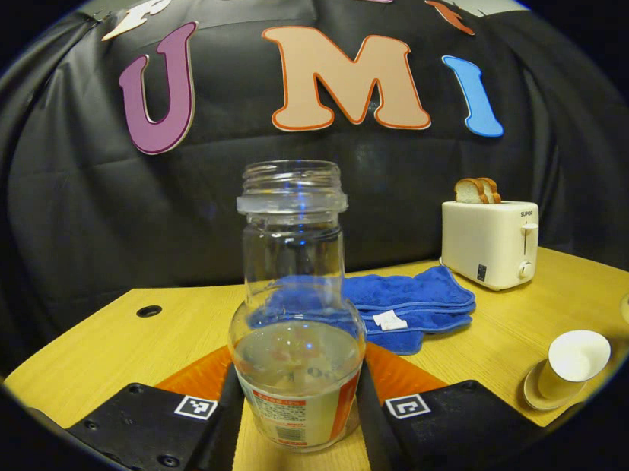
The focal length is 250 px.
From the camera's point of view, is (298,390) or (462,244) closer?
(298,390)

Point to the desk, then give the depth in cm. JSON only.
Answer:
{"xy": [172, 337], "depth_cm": 28.6}

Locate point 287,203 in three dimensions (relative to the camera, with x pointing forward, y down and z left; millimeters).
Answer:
(80, -12, 9)

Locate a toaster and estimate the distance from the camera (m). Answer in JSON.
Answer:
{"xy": [489, 243], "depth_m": 0.325}

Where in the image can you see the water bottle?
(297, 320)

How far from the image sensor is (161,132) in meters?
0.378

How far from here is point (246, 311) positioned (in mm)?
94

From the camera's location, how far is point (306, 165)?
0.271ft

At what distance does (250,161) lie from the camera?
429mm

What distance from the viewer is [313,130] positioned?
42.4cm

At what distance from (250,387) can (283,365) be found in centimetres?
2.4

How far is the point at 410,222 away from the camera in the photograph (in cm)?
49.1

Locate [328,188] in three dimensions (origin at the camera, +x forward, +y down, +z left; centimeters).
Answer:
(8.5, -1.9, -0.5)

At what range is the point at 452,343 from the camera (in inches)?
8.70

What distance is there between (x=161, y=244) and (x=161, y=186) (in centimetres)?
14.6

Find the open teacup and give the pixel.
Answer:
(574,363)

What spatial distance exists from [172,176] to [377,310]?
1.507ft

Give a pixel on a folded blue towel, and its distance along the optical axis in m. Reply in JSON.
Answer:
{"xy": [415, 302], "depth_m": 0.285}

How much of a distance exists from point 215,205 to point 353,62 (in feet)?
1.471

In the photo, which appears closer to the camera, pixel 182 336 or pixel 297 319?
pixel 297 319

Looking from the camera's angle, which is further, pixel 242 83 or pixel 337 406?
pixel 242 83

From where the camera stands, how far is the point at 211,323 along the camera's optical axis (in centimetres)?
33.7
